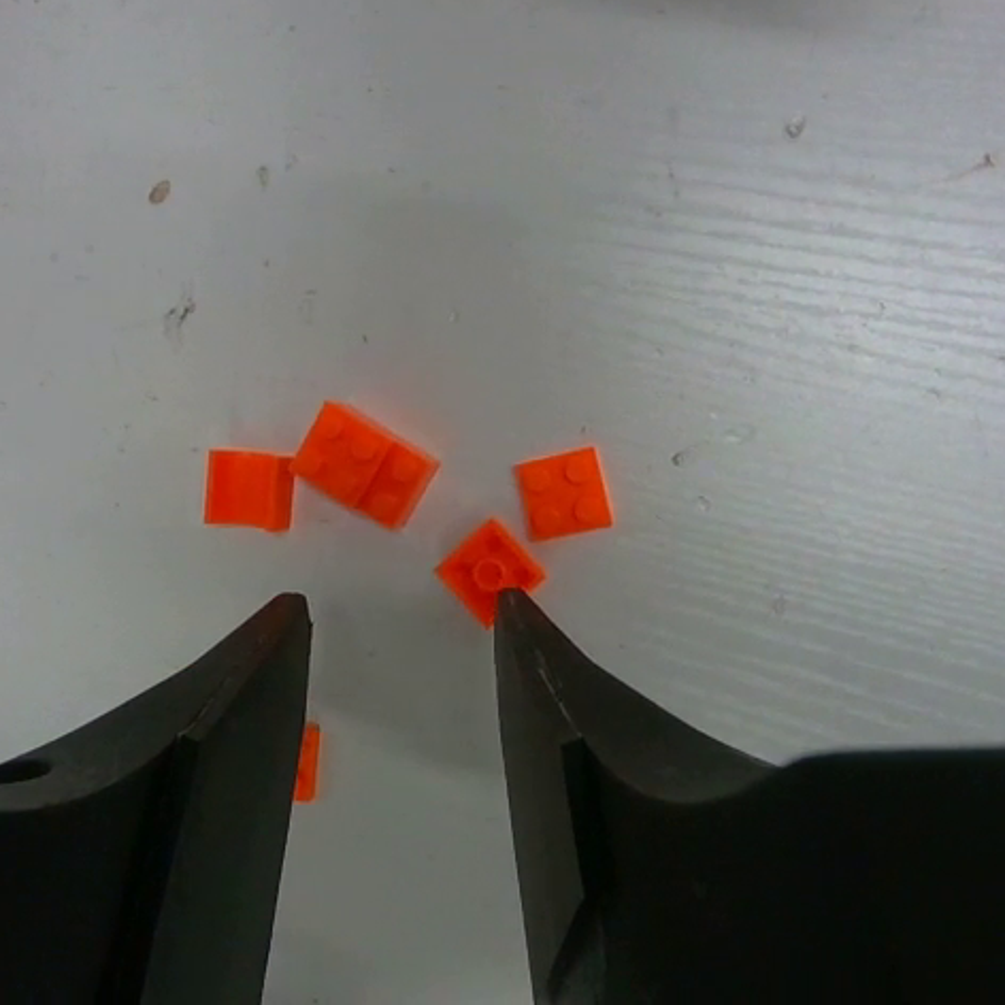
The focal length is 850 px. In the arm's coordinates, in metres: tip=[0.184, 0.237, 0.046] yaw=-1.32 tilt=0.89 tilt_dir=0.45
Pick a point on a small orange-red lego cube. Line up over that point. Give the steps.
Small orange-red lego cube: at (490, 563)
Going straight down, the gripper lands at: (435, 592)
Gap right in the picture ≈ 0.012 m
Gap up in the picture ≈ 0.006 m
Picture right, in the arm's axes = (cos(yaw), sin(yaw)) = (cos(-1.32), sin(-1.32)) = (0.248, -0.969)
Picture up, in the arm's axes = (-sin(yaw), cos(yaw)) = (0.969, 0.248)
Move = gap right × picture right + gap up × picture up = 0.012 × (0.248, -0.969) + 0.006 × (0.969, 0.248) = (0.009, -0.010) m
New position = tip + move = (0.184, 0.237) + (0.009, -0.010) = (0.193, 0.227) m
Length of the move = √(0.009² + (-0.010)²) = 0.013 m
Lined up before the move (within 0.02 m)? 0.013 < 0.02, so yes
